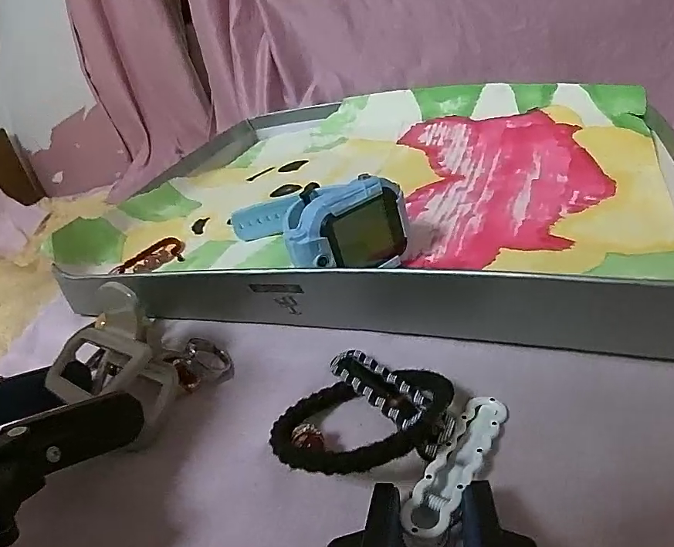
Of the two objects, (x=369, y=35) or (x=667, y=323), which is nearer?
(x=667, y=323)

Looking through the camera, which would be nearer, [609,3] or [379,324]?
[379,324]

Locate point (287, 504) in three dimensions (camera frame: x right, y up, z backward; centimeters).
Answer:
(-1.7, -6.7, -12.8)

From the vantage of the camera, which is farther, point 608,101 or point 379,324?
point 608,101

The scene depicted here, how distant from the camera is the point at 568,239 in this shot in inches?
7.90

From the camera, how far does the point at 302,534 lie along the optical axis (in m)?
0.119

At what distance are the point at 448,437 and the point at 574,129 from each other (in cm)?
25.8

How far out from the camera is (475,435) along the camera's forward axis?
12.8 cm

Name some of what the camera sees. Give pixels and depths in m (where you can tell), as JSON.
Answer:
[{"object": "white clip", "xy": [459, 467], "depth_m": 0.120}, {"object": "striped bar", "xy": [382, 389], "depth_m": 0.146}, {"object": "blue watch", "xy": [343, 231], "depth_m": 0.188}, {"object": "black band", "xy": [359, 432]}]

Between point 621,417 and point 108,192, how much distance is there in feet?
6.474

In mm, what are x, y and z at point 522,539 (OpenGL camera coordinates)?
(36, -52, -78)

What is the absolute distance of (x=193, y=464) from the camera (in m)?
0.151

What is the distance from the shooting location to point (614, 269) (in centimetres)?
17.4

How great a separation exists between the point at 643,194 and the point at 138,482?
279 millimetres

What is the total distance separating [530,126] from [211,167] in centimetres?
25.6

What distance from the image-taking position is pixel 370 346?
0.574 ft

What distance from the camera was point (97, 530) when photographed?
136mm

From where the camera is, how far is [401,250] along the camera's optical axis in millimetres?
207
